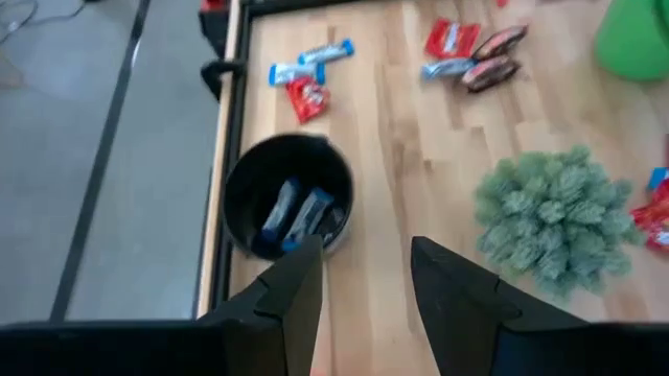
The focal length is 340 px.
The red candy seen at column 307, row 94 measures 5.7 cm across.
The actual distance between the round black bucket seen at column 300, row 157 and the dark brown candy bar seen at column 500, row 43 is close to 35.0 cm.
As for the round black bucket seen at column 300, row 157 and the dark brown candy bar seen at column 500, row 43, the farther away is the dark brown candy bar.
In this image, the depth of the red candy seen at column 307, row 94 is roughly 52.6 cm.
